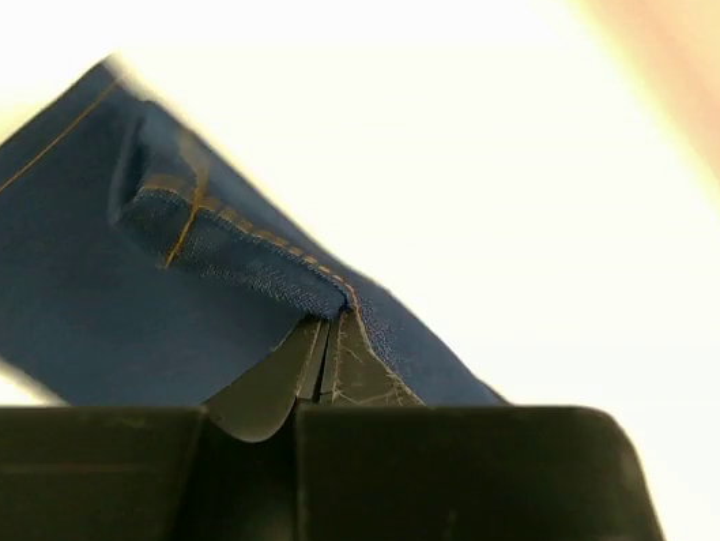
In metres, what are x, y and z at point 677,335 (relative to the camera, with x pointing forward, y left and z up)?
(0.458, -0.271, -0.056)

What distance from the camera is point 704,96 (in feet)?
1.21

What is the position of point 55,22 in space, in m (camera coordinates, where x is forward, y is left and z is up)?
(0.241, 0.142, 0.115)

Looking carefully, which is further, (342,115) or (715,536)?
(715,536)

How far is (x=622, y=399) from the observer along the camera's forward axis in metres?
0.46

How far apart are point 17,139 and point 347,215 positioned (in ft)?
0.58

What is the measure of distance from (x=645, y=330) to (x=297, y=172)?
0.32 metres

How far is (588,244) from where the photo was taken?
0.39 metres

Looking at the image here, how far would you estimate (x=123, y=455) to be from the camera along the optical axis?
32mm

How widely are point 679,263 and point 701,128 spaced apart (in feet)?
0.35

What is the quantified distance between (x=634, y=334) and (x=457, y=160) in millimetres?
231

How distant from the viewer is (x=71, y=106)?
0.840 ft

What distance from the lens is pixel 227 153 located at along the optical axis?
286 millimetres

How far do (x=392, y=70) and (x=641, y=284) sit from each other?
26.8 centimetres

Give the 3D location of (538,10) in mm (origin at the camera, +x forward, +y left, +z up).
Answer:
(315, -106, 155)

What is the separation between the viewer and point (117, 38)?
0.25 meters

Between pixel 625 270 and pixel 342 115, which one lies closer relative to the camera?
pixel 342 115

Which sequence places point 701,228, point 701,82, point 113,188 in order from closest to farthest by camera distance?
1. point 113,188
2. point 701,82
3. point 701,228

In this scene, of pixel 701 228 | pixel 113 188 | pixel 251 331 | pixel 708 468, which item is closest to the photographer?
pixel 113 188

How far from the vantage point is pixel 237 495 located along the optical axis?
49 mm

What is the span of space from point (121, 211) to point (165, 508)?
27.0cm

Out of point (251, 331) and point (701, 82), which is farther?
point (701, 82)

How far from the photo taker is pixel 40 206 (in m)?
0.27
